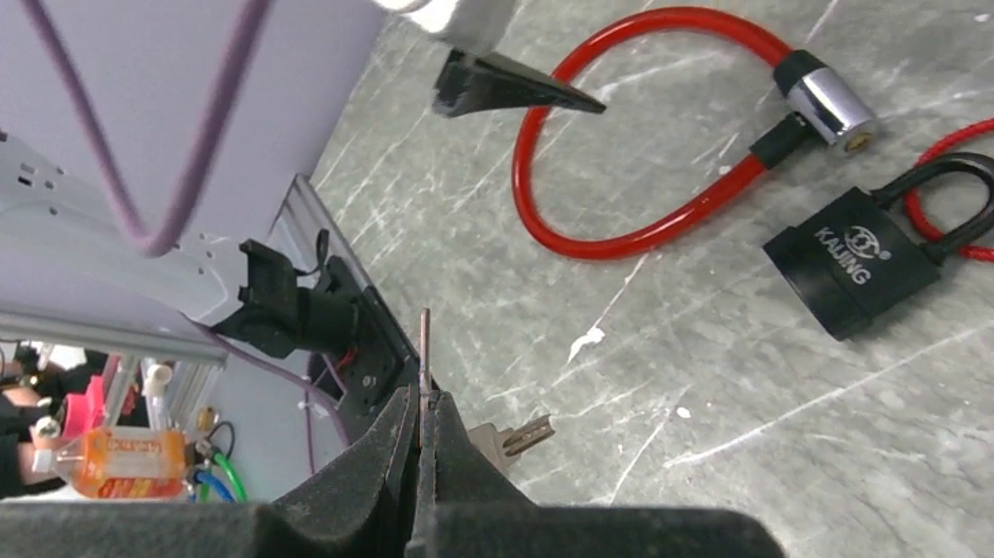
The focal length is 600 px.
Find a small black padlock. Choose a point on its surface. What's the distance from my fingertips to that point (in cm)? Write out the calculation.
Where the fingertips would meet: at (425, 400), depth: about 14.9 cm
Small black padlock: at (849, 260), depth: about 26.3 cm
Forward = object depth - fingertip depth = 26.3 - 14.9 = 11.4 cm
Right of the fingertips: about 18.5 cm
Down from the fingertips: about -4.8 cm
Distance = sqrt(forward^2 + right^2 + down^2) = sqrt(11.4^2 + 18.5^2 + (-4.8)^2) = 22.3 cm
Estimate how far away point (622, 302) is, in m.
0.381
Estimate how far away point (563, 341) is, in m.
0.412
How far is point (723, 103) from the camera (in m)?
0.354
